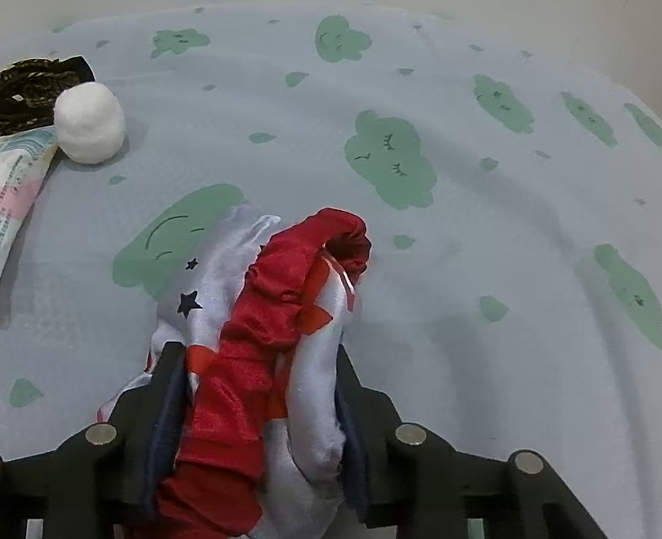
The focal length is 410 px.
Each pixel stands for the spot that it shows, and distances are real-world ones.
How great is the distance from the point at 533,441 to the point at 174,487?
0.367ft

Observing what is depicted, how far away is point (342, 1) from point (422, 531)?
15.36 inches

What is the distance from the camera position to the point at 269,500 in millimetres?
83

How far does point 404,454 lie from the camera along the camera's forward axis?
3.00 inches

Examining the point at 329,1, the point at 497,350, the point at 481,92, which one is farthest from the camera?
the point at 329,1

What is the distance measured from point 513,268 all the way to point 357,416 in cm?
11.0

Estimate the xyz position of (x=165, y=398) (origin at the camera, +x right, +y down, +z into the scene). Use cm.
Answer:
(-3.6, 3.0, 8.4)

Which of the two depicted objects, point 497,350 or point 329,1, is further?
point 329,1

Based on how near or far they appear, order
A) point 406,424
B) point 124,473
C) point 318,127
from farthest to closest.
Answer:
point 318,127 > point 406,424 > point 124,473

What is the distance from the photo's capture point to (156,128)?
202 mm

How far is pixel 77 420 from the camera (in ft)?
0.352

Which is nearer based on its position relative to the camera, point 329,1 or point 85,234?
point 85,234

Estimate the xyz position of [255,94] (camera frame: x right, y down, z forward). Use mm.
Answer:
(-43, -105, 229)

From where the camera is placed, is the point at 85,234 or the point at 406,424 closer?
the point at 406,424

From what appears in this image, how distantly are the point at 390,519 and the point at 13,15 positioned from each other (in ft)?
1.596

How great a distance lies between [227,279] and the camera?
4.65 inches

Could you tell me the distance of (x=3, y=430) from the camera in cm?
9.8

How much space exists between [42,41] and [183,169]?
0.281 metres

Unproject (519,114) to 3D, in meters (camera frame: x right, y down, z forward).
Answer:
(0.134, -0.102, 0.250)

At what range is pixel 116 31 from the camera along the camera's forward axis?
28.3cm

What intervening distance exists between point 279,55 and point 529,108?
18.4 cm

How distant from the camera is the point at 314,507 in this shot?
0.278 ft

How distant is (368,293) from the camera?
150mm
